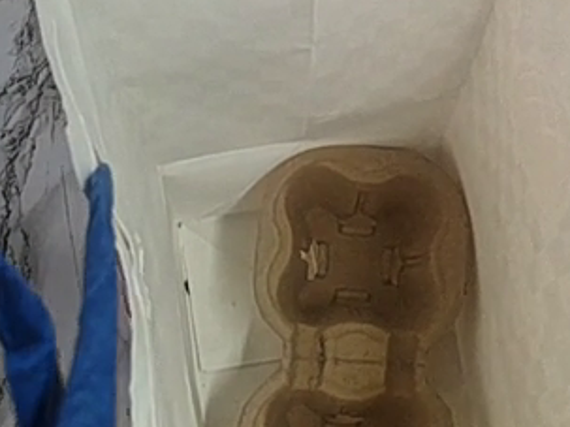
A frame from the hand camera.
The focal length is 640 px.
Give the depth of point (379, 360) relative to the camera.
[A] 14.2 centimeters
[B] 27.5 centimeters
B

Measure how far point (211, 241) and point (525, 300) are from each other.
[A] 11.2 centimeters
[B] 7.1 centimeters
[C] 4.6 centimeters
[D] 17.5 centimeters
D

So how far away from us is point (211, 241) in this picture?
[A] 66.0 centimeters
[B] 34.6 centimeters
B

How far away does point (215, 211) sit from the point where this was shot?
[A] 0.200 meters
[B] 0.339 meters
B

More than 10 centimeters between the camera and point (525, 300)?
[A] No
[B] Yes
B

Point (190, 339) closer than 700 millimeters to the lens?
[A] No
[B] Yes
B

